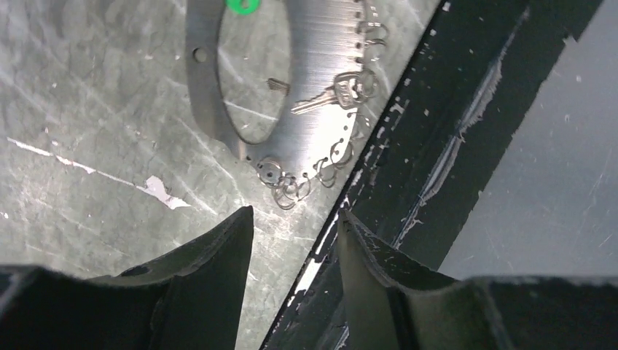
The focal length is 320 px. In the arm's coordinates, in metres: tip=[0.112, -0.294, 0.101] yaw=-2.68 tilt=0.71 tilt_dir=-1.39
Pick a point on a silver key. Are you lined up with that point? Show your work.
Silver key: at (339, 95)
Where the gripper would land if it went straight down: (272, 175)
Gap right in the picture ≈ 0.050 m
Gap up in the picture ≈ 0.059 m
Picture right, in the arm's axes = (cos(yaw), sin(yaw)) = (cos(-2.68), sin(-2.68)) = (-0.895, -0.445)
Picture up, in the arm's axes = (-sin(yaw), cos(yaw)) = (0.445, -0.895)
Move = gap right · picture right + gap up · picture up = 0.050 · (-0.895, -0.445) + 0.059 · (0.445, -0.895) = (-0.018, -0.075) m
Target = tip + move = (0.112, -0.294) + (-0.018, -0.075) = (0.094, -0.369) m
Distance to move = √((-0.018)² + (-0.075)²) = 0.077 m
Lined up (within 0.02 m)? 0.077 ≥ 0.02, so no
